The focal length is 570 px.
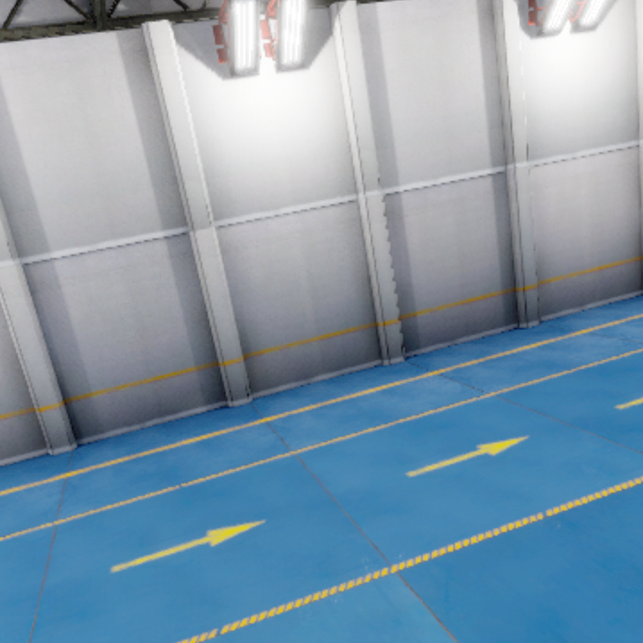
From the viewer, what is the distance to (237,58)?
1213cm

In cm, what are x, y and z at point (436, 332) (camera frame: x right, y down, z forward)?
(288, 34, 1482)

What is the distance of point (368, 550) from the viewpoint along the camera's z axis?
660cm

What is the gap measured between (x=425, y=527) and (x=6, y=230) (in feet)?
31.4

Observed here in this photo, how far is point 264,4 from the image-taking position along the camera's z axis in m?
12.5

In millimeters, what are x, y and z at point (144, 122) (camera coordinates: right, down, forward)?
(-3653, -3998, 11961)

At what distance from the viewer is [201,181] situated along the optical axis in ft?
40.2

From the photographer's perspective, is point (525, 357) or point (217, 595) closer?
point (217, 595)

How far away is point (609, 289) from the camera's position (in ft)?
54.1

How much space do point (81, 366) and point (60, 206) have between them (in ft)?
10.8

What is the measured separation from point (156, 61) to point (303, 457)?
8.27 m

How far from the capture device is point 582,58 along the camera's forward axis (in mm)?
15260

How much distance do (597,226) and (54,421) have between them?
1445cm

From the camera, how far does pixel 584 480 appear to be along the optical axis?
24.3ft

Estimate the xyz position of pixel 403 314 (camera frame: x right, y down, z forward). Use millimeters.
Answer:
(2007, -112, 14454)

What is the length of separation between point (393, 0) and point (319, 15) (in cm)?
176

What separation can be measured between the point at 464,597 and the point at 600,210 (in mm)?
13286

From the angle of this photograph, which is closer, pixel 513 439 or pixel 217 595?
pixel 217 595

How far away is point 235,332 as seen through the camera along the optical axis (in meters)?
12.9

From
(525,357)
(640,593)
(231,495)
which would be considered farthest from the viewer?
(525,357)

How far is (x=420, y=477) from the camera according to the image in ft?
26.9

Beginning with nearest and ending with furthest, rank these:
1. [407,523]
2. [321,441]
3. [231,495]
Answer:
[407,523] → [231,495] → [321,441]

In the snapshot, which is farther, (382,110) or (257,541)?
(382,110)
